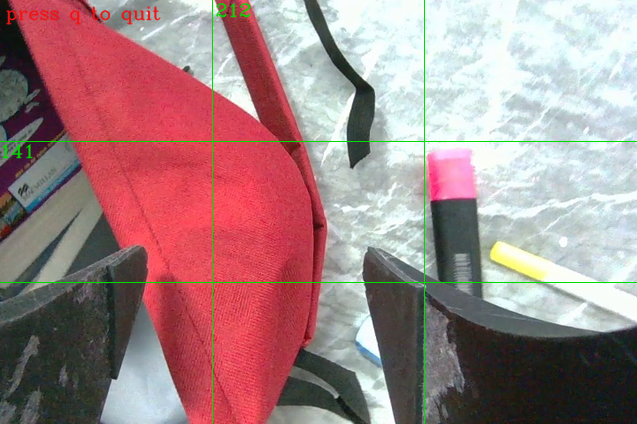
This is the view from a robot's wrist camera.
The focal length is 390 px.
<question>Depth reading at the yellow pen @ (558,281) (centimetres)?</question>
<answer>23.0</answer>
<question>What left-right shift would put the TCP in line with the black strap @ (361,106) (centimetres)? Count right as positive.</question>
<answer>7.0</answer>
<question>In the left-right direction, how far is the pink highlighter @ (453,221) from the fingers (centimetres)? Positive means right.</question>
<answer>12.1</answer>
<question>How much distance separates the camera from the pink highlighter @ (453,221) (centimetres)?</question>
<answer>23.9</answer>
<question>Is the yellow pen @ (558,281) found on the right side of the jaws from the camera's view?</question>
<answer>yes</answer>
